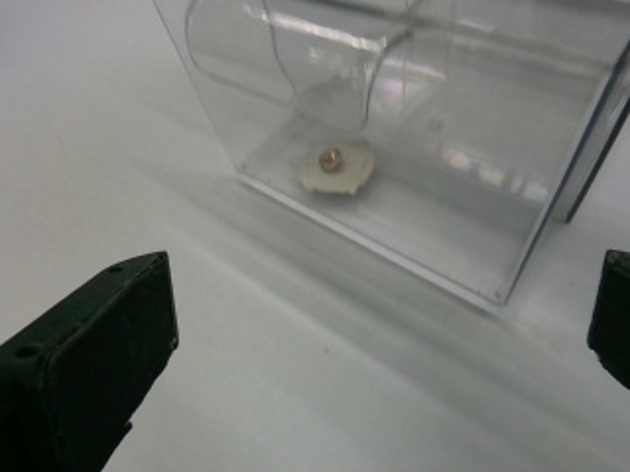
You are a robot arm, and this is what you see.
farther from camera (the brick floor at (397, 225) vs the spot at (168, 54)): not in view
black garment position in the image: not in this picture
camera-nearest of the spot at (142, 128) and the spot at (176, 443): spot at (176, 443)
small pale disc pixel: (337, 170)
